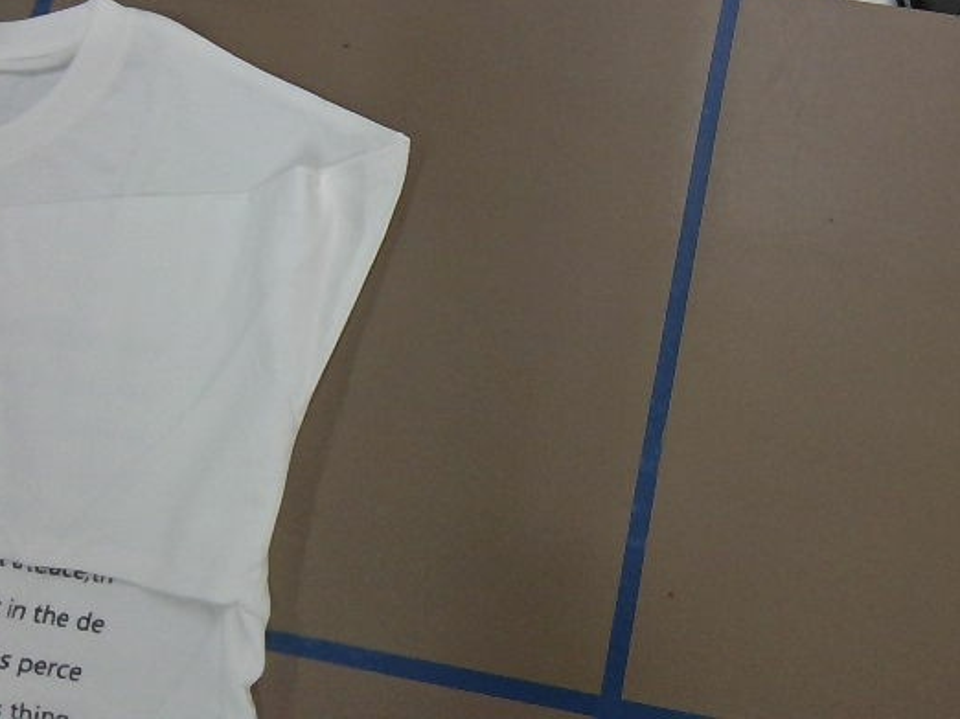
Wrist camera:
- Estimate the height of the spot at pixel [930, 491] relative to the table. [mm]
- Approximately 0mm
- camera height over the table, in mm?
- Approximately 449mm
